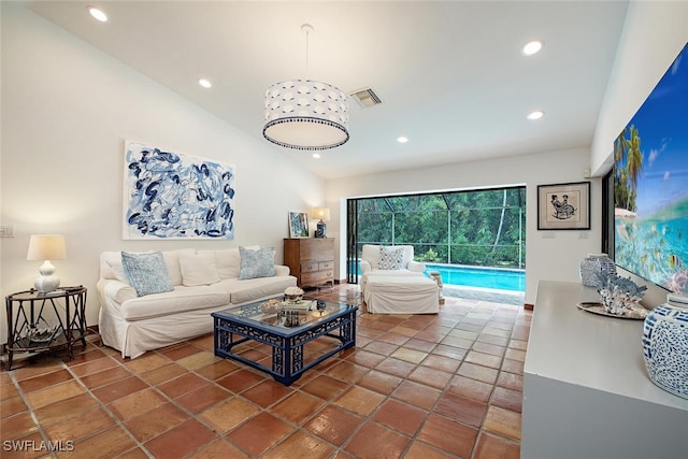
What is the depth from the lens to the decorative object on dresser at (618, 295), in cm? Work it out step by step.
Edge pixels: (597, 289), (646, 289)
Real size across the view ≈ 27.5 cm
Apparent size = 646 - 597 = 49 px
Focal length ≈ 300 px
Distance = focal length × real size / apparent size = 300 × 27.5 / 49 = 168.4 cm
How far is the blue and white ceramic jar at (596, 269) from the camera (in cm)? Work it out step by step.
Edge pixels: (579, 270), (615, 270)
Real size across the view ≈ 30.8 cm
Apparent size = 615 - 579 = 36 px
Distance = focal length × real size / apparent size = 300 × 30.8 / 36 = 256.7 cm
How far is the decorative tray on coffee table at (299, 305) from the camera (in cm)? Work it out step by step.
Edge pixels: (280, 303), (313, 303)
Real size across the view ≈ 31.5 cm
Apparent size = 313 - 280 = 33 px
Distance = focal length × real size / apparent size = 300 × 31.5 / 33 = 286.4 cm
